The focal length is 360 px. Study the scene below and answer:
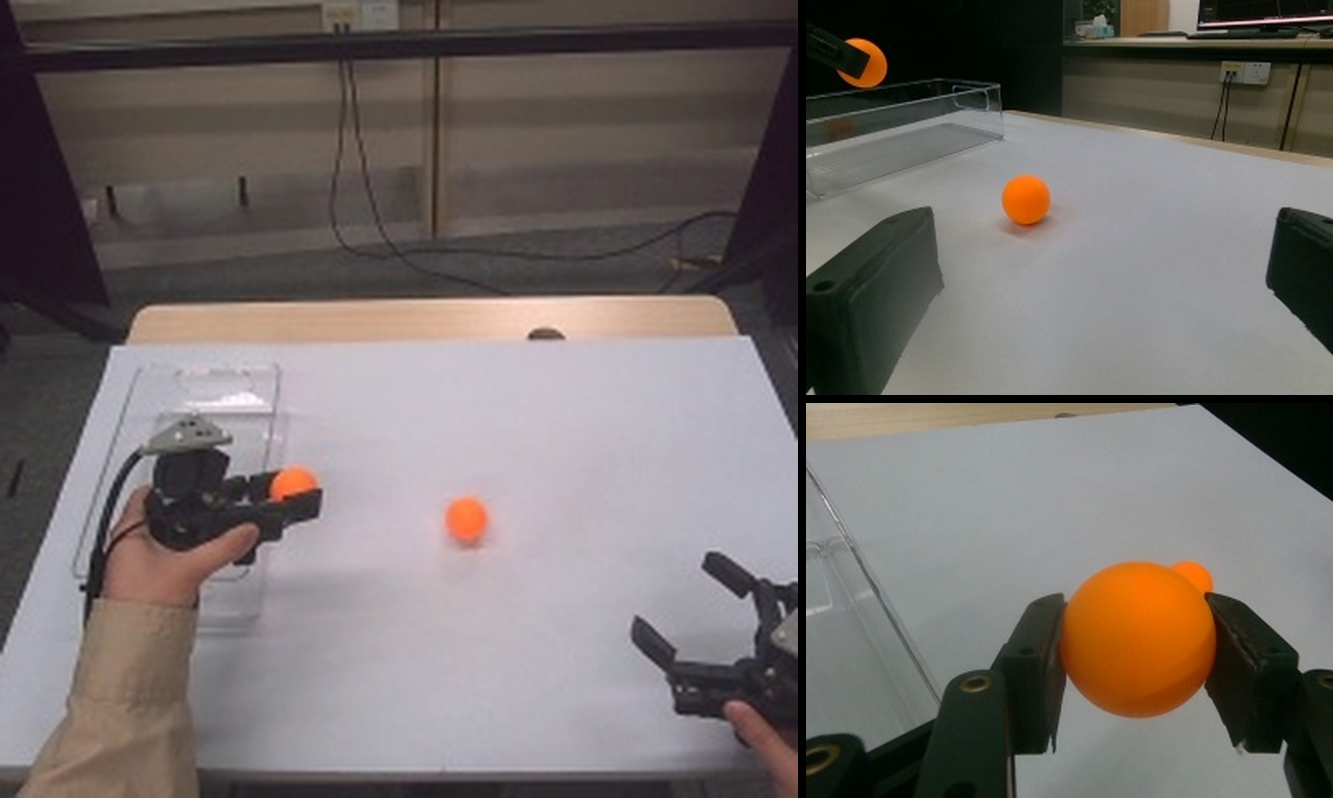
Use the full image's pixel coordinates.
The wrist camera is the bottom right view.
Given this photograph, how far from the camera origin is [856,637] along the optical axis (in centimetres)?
21.1

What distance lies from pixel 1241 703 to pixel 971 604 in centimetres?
19.8

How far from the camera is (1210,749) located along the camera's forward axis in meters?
0.214

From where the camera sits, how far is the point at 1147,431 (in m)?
0.462

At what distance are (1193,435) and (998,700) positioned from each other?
20.86 inches

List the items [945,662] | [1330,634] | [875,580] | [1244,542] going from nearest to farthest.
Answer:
[945,662] < [875,580] < [1330,634] < [1244,542]

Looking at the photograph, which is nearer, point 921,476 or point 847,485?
point 847,485

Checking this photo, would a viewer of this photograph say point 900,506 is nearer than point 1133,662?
No

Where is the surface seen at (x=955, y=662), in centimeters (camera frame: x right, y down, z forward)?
(-6.6, 3.6, 21.4)

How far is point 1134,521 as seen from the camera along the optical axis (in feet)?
1.107

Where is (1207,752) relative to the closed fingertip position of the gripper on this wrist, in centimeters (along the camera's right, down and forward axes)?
(6.5, 8.6, 10.0)

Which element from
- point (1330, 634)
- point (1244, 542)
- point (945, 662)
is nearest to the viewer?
point (945, 662)

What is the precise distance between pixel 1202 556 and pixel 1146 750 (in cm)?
19.5

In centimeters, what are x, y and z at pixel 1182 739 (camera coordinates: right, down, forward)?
(7.0, 8.6, 21.4)

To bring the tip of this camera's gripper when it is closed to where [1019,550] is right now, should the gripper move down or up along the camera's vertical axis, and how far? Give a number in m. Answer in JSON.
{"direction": "up", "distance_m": 0.046}

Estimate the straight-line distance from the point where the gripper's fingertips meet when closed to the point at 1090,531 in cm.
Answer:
21.1

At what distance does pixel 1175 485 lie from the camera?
395 mm

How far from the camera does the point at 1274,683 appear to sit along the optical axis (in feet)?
0.211

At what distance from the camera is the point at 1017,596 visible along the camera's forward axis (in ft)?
0.831

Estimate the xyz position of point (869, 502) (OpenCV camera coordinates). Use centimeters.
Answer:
(-14.6, -7.2, 27.5)

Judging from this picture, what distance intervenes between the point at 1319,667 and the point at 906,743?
0.316 meters

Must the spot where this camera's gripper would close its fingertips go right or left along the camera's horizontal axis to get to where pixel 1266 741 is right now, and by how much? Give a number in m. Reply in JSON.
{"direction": "right", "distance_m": 0.020}

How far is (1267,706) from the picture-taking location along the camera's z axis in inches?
2.61

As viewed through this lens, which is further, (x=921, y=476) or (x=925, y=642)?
(x=921, y=476)

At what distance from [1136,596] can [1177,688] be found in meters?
0.023

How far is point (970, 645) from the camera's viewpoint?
0.222 metres

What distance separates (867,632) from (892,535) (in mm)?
80
